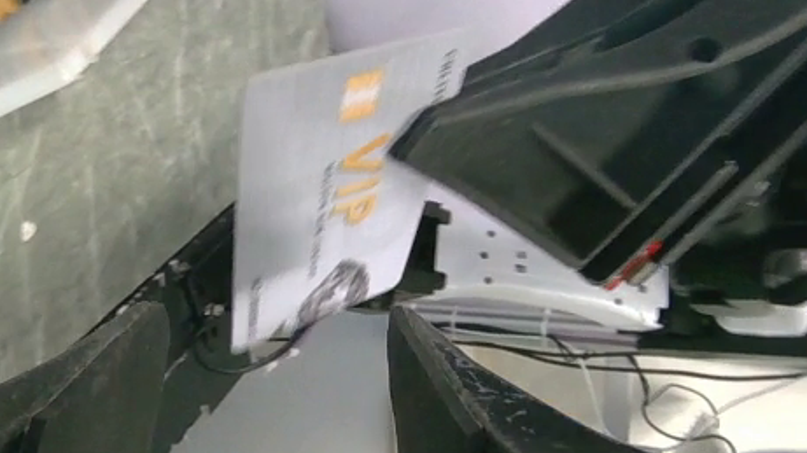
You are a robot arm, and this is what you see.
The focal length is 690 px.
**Compute the distance from the fingertips to the white tray at (79, 21). Use cm. Digits only.**
21.2

